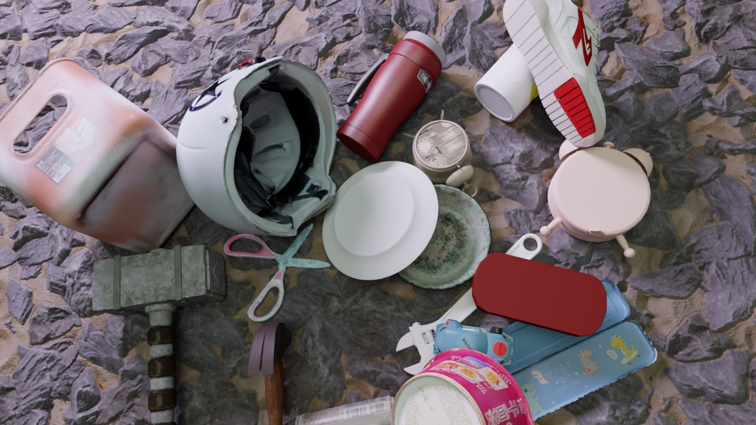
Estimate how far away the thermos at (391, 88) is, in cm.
84.8
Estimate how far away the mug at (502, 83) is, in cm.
82.7
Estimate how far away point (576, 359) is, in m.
0.734
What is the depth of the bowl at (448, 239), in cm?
79.5
